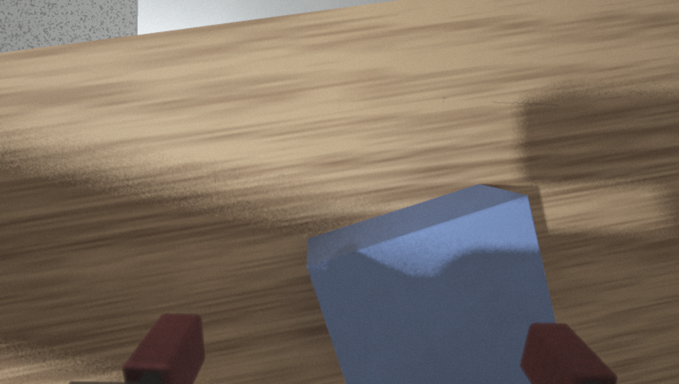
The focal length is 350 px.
What's the distance from my viewpoint to the box at pixel (434, 290)?
16.8cm

What's the distance from my viewpoint to pixel (596, 212)?
22.4cm

What's the distance from my viewpoint to pixel (153, 302)?
20.8cm

